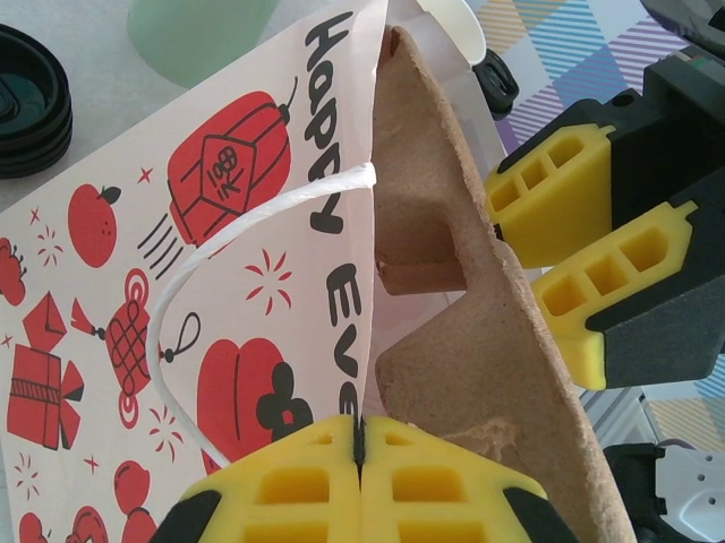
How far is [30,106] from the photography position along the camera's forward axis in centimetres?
28.6

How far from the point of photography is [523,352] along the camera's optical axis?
0.093m

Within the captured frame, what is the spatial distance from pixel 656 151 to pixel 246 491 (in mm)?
152

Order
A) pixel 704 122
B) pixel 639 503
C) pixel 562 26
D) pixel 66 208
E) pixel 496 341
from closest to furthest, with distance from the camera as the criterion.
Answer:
pixel 496 341
pixel 704 122
pixel 66 208
pixel 639 503
pixel 562 26

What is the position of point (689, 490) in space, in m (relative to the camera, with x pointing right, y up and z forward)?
(0.280, -0.183, 0.371)

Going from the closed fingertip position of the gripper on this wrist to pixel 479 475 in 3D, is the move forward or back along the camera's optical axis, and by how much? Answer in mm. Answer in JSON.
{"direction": "back", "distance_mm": 27}

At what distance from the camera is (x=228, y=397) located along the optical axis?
144mm

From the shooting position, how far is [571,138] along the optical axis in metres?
0.146

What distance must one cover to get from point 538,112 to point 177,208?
700 mm

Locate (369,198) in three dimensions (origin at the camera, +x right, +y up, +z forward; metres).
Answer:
(0.003, 0.018, 0.107)

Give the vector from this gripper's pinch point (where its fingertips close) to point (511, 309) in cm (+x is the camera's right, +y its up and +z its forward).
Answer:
(3.4, 2.7, 0.6)

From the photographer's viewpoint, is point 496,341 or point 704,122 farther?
point 704,122

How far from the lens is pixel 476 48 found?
0.384m

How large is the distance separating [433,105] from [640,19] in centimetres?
64.7

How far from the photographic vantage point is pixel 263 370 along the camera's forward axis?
0.136m

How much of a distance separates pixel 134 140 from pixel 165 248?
49mm

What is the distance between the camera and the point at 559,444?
3.43 inches

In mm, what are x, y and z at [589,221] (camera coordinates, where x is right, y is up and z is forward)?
(83, 18, 156)

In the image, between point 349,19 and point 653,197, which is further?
point 653,197

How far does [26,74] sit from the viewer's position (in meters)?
0.290

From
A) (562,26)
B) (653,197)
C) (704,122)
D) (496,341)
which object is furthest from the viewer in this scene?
(562,26)

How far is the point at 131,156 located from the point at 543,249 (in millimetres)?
165

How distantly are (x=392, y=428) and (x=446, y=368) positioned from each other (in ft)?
0.083

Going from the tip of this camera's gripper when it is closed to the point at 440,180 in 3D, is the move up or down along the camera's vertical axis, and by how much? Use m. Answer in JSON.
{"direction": "up", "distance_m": 0.061}

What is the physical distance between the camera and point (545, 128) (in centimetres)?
15.5

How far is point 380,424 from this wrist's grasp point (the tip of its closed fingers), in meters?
0.011

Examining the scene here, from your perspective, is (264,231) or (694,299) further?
(264,231)
